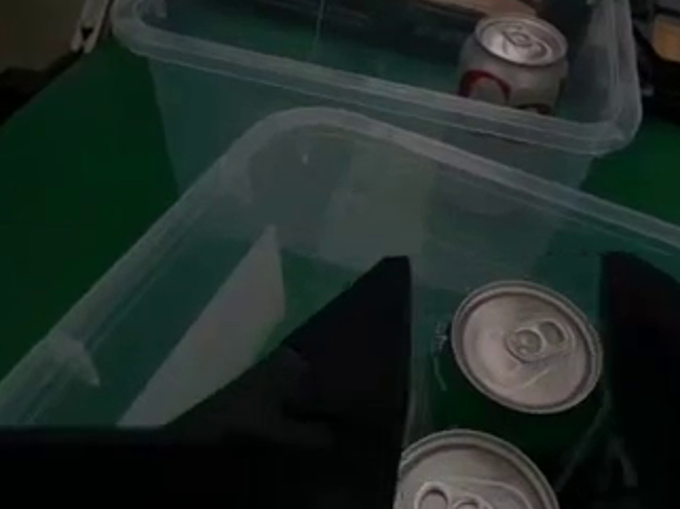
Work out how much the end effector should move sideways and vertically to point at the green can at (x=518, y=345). Just 2.2cm to the right and 9.0cm down.
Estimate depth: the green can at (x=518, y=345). 24.4cm or so.
